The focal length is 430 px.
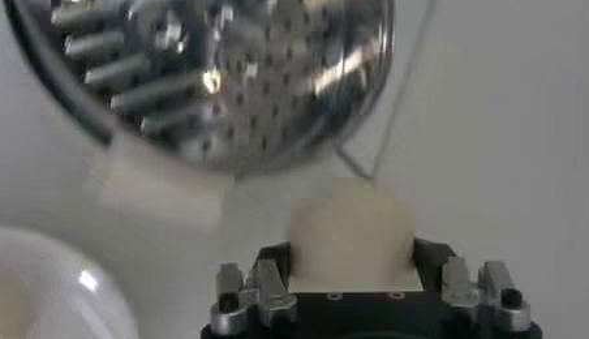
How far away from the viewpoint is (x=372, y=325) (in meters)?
0.147

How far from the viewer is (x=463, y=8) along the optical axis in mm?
628

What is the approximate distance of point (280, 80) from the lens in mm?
399

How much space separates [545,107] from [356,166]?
26.1 centimetres

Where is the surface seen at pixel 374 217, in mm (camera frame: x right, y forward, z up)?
(43, 229, -25)

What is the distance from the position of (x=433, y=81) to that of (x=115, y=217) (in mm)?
452

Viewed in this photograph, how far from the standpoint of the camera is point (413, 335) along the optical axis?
0.139 meters

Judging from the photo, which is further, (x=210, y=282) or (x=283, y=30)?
(x=210, y=282)

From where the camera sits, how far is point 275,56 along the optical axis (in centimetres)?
39.6

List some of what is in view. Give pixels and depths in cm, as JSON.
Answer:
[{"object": "bun", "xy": [352, 232], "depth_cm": 22.8}, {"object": "perforated steamer", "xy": [196, 31], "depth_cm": 37.1}]

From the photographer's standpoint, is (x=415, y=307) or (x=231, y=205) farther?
(x=231, y=205)

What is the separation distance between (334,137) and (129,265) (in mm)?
262

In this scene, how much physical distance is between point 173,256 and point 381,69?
0.302m

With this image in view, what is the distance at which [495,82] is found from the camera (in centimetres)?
54.2

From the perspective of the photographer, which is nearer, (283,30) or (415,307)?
(415,307)

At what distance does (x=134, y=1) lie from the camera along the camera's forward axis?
1.143 ft

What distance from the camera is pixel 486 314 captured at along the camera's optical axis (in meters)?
0.153

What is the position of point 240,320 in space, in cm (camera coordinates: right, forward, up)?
(-1.8, 15.1, -5.1)
